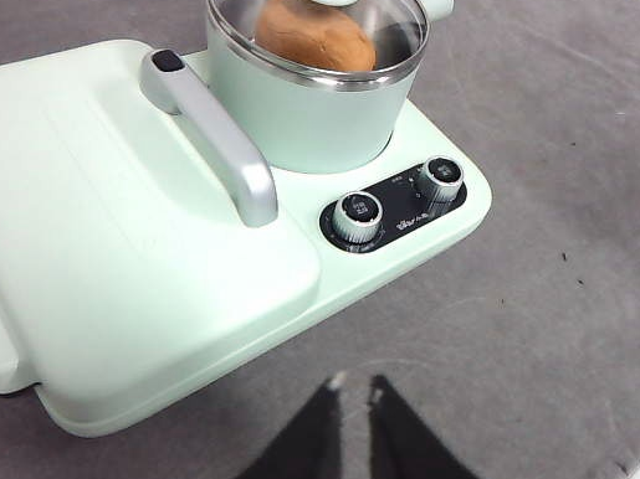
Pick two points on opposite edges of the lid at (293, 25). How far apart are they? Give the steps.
True size ≈ 15.2 cm
Edge pixels: (216, 25), (428, 25)
Size in pixels = 428 - 216 = 212 px
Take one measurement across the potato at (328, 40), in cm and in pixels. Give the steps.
True size ≈ 8.5 cm
Edge pixels: (261, 14), (375, 58)
Size in pixels = √((375 - 261)² + (58 - 14)²) = 122 px
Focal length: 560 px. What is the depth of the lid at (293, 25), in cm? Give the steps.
Distance = focal length · true size / size in pixels = 560 · 15.2 / 212 = 40.2 cm
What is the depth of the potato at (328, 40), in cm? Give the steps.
Distance = focal length · true size / size in pixels = 560 · 8.5 / 122 = 39.0 cm
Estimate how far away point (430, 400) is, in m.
0.406
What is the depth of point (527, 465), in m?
0.393
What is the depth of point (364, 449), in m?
0.376
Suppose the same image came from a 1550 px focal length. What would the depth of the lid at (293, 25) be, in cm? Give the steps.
Distance = focal length · true size / size in pixels = 1550 · 15.2 / 212 = 111.1 cm
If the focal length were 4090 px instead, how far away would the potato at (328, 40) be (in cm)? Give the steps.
Distance = focal length · true size / size in pixels = 4090 · 8.5 / 122 = 285.0 cm
